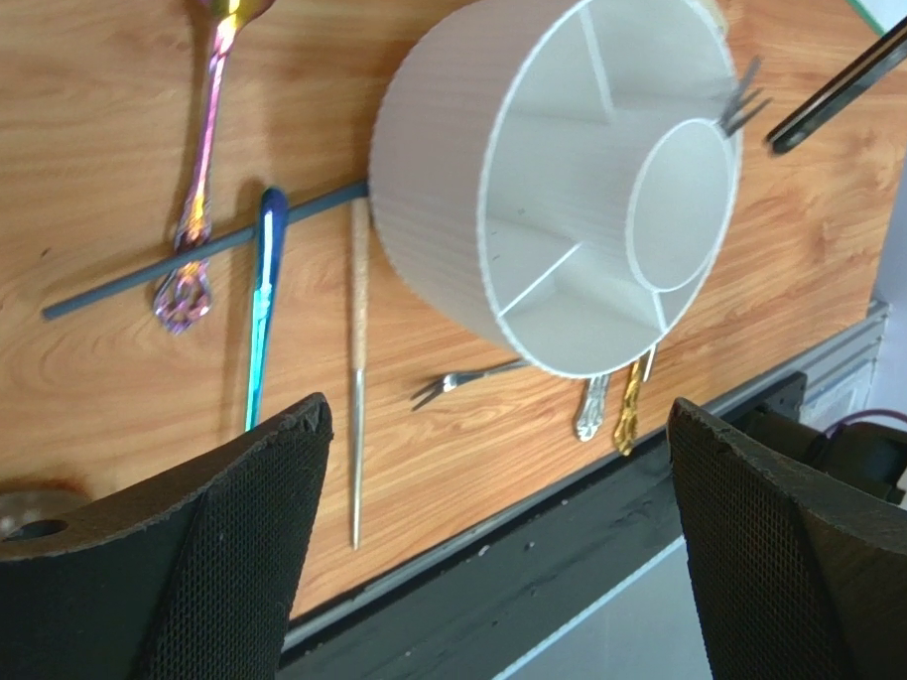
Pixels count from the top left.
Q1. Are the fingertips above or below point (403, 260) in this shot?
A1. below

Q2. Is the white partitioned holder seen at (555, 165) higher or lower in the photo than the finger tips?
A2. higher

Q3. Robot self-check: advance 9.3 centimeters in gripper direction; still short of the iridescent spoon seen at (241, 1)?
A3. yes

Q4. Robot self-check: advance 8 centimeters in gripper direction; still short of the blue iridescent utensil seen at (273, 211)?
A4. yes

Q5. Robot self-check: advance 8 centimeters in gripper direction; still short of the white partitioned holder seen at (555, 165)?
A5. yes

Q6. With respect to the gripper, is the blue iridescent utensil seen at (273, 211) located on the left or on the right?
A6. left

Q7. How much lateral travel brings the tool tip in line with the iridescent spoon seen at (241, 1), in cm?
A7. left 8.6 centimeters

